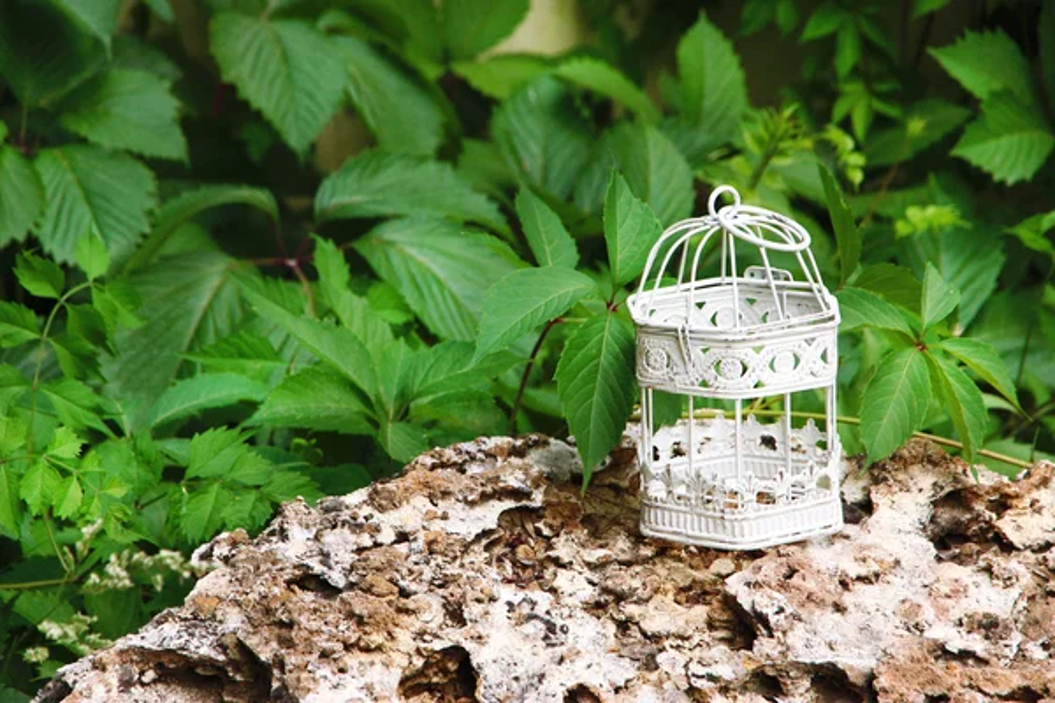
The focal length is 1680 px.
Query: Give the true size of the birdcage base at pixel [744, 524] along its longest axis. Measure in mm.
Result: About 91 millimeters
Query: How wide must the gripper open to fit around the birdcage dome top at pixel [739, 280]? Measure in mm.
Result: About 86 millimeters
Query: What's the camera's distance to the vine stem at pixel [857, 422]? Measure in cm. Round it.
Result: About 87 centimeters
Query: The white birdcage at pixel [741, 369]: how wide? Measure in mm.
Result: About 88 millimeters
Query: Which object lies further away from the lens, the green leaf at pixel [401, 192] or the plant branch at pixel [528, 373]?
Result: The green leaf
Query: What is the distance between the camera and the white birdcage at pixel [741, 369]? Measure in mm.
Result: About 746 millimeters
